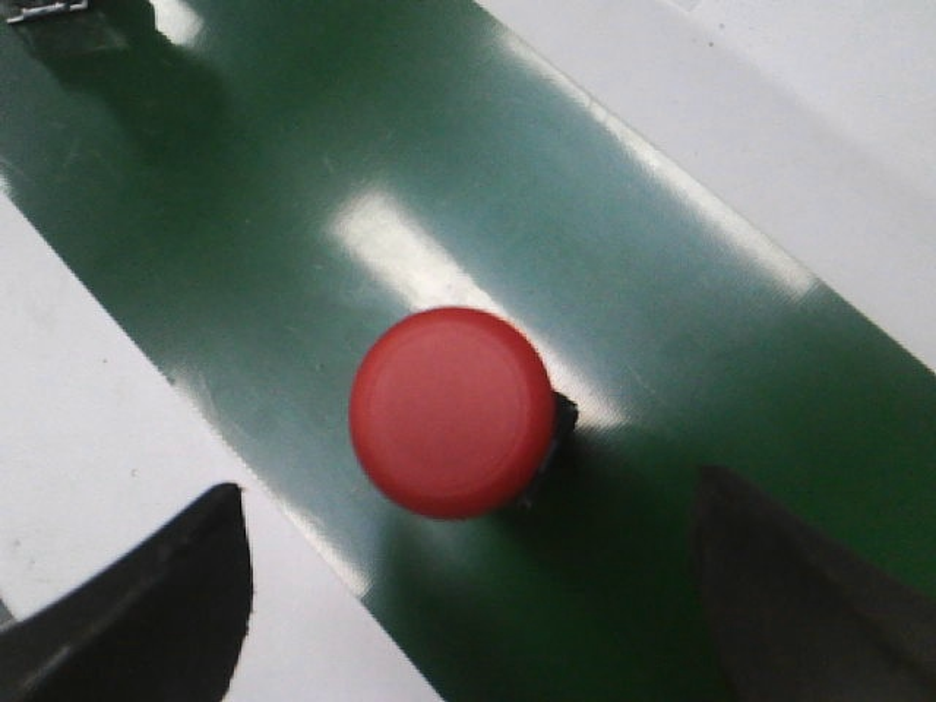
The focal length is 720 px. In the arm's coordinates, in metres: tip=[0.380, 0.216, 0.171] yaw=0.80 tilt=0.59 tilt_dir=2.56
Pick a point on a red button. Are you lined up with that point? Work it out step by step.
Red button: pixel (454, 402)
Where the gripper would land: (491, 527)
Offset right in the image ~ -0.006 m
Offset up in the image ~ 0.022 m
Image right, in the arm's axes = (cos(yaw), sin(yaw)) = (cos(0.80), sin(0.80)) = (0.697, 0.717)
Image up, in the arm's axes = (-sin(yaw), cos(yaw)) = (-0.717, 0.697)
Move = offset right * image right + offset up * image up = -0.006 * (0.697, 0.717) + 0.022 * (-0.717, 0.697) = (-0.020, 0.011) m
Goal = tip + move = (0.380, 0.216) + (-0.020, 0.011) = (0.360, 0.227) m
Distance to move = sqrt((-0.020)**2 + 0.011**2) = 0.023 m
Lined up (within 0.02 m)? 0.023 >= 0.02, so no
